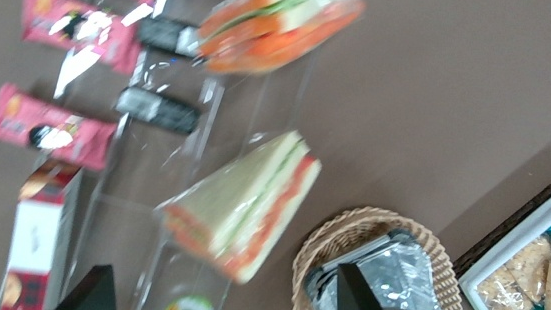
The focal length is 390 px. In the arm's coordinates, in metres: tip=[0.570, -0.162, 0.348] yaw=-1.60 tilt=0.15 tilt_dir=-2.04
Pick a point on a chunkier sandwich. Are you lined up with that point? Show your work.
Chunkier sandwich: at (230, 219)
Spot straight below the gripper: (210, 125)
Error right in the picture: about 0.008 m
Error up in the picture: about -0.028 m
Picture right, in the arm's axes = (cos(yaw), sin(yaw)) = (cos(-1.60), sin(-1.60)) = (-0.029, -1.000)
Picture up, in the arm's axes = (-sin(yaw), cos(yaw)) = (1.000, -0.029)
Move = error right * picture right + error up * picture up = 0.008 * (-0.029, -1.000) + (-0.028) * (1.000, -0.029) = (-0.028, -0.007) m
Goal = tip + move = (0.570, -0.162) + (-0.028, -0.007) = (0.542, -0.169) m
Length of the move = sqrt((-0.028)^2 + (-0.007)^2) = 0.029 m
Lined up (within 0.02 m)? 0.029 >= 0.02, so no
